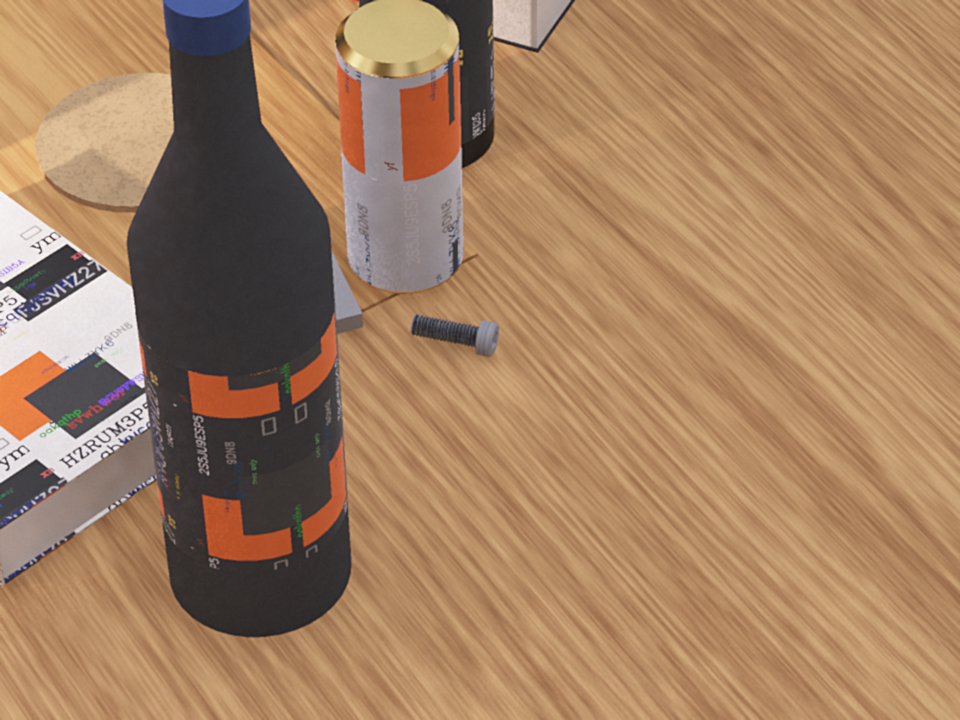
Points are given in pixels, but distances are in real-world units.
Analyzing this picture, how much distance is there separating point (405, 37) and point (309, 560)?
23.5cm

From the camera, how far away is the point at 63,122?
145.5cm

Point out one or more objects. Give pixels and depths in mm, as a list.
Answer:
- bottle [239,348]: 1117 mm
- can [401,144]: 1305 mm

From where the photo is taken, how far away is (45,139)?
1447 mm

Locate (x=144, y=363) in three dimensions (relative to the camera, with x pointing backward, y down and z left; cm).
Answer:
(-115.3, 0.1, 12.8)

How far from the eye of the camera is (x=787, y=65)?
4.884 ft

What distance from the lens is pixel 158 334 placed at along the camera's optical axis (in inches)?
44.32

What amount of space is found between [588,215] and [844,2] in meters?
0.207

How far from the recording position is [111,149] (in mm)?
1441

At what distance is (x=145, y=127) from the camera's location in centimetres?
145.2

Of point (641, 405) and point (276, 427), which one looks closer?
point (276, 427)

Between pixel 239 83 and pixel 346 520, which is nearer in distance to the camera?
pixel 239 83

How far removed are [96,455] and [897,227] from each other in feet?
1.296

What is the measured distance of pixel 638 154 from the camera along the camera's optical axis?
4.733ft

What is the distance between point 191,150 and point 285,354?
0.300 feet

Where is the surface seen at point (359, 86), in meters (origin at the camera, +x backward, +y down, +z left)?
(-1.289, -0.117, 0.051)

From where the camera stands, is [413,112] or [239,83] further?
[413,112]

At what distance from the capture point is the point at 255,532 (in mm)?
1187
